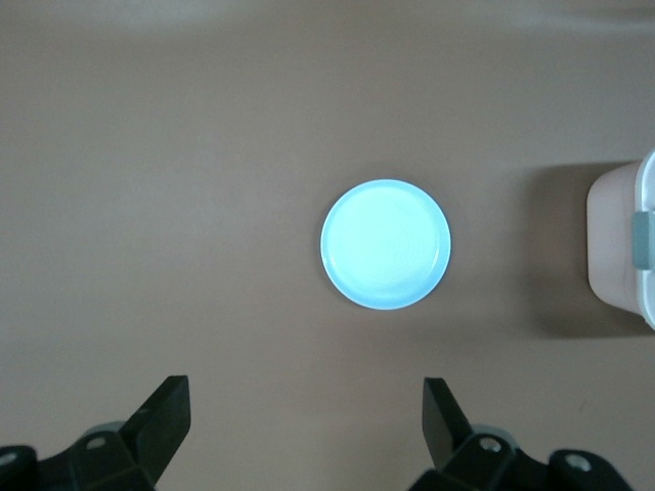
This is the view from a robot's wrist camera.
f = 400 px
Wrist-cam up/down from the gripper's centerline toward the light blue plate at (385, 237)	Up.
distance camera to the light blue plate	58.3 cm.
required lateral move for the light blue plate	Right.
